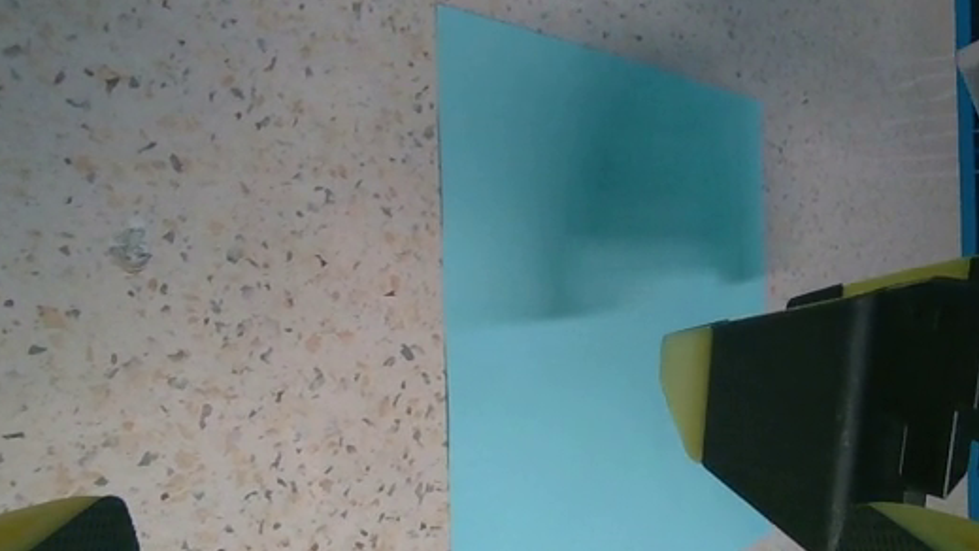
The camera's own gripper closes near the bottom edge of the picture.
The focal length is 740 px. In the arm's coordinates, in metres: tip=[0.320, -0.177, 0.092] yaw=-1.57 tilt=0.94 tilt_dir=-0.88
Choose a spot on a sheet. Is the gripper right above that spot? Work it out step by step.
Sheet: at (587, 382)
Going straight down, the gripper lands at: (198, 451)
Error right in the picture ≈ 0.131 m
Error up in the picture ≈ 0.007 m
Picture right, in the arm's axes = (cos(yaw), sin(yaw)) = (cos(-1.57), sin(-1.57)) = (0.001, -1.000)
Picture up, in the arm's axes = (-sin(yaw), cos(yaw)) = (1.000, 0.001)
Move = error right × picture right + error up × picture up = 0.131 × (0.001, -1.000) + 0.007 × (1.000, 0.001) = (0.007, -0.131) m
Goal = tip + move = (0.320, -0.177) + (0.007, -0.131) = (0.327, -0.308) m
Distance to move = √(0.007² + (-0.131)²) = 0.131 m
Lined up (within 0.02 m)? 0.131 ≥ 0.02, so no
